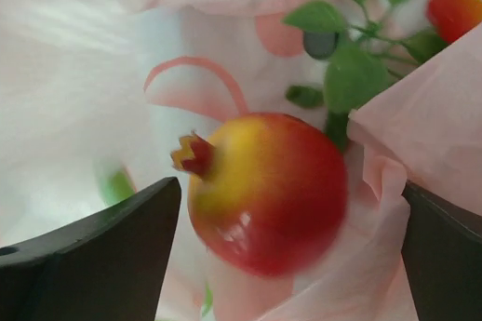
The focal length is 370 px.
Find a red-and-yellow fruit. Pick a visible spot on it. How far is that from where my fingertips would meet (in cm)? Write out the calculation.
Where the fingertips would meet: pixel (285, 185), depth ~ 14.9 cm
Red-and-yellow fruit: pixel (270, 192), depth ~ 12.9 cm
Ahead = object depth - fingertip depth = 12.9 - 14.9 = -2.0 cm
Right of the fingertips ~ -0.5 cm
Down from the fingertips ~ 0.0 cm
Distance = sqrt(ahead**2 + right**2 + down**2) = sqrt((-2.0)**2 + (-0.5)**2 + 0.0**2) = 2.1 cm
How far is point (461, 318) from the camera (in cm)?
9.0
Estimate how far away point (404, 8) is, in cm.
15.5
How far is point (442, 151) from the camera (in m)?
0.136
